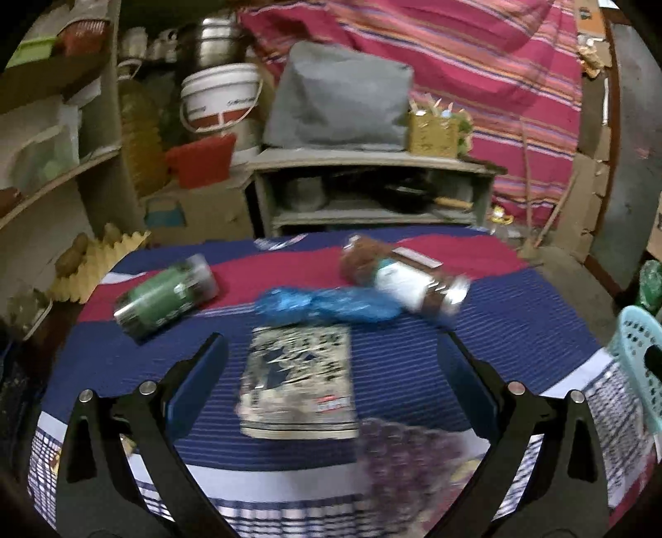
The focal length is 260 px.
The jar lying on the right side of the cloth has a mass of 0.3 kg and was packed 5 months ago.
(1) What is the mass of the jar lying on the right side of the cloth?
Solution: 0.3 kg
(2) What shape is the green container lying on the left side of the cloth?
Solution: Cylindrical
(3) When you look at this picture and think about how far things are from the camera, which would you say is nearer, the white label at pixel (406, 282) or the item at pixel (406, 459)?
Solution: the item at pixel (406, 459)
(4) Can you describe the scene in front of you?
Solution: You are facing a surface covered with a blue, red and white striped cloth, with a green container, a jar with a brownish look, a crumpled blue plastic item and a flat printed packet on it. Behind it are cluttered shelves with buckets, boxes and a grey covered object, and a pink striped fabric hangs at the back. Your two black gripper fingers are visible in the foreground.
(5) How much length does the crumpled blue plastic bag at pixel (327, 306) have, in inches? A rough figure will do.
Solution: 5 inches
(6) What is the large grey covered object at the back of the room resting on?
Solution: A low shelf unit
